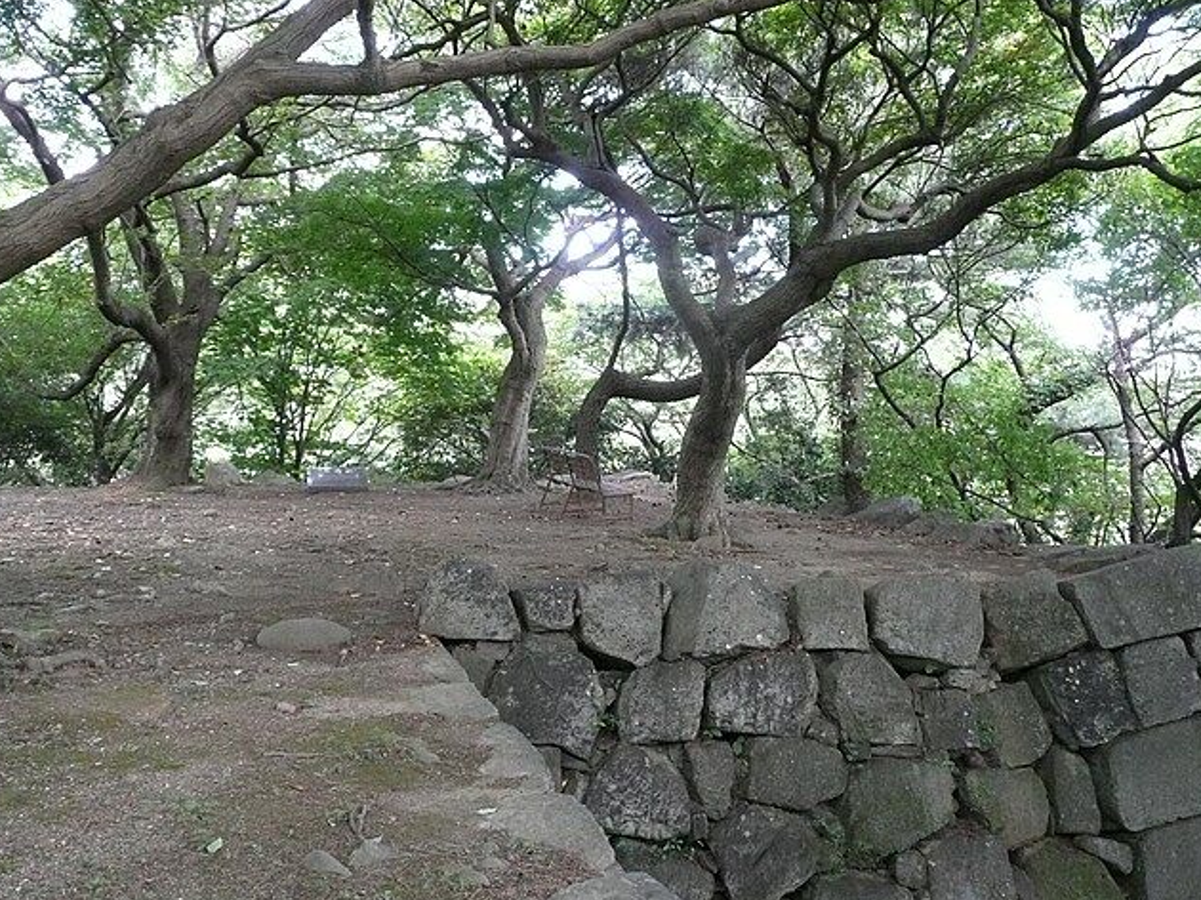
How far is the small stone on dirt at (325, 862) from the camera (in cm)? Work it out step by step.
Edges: (304, 858), (351, 872)
Physical size ≈ 12.3 cm
Size in pixels = sqrt((351 - 304)^2 + (872 - 858)^2) = 49 px
Focal length ≈ 1010 px
Distance = focal length * physical size / size in pixels = 1010 * 12.3 / 49 = 253.5 cm
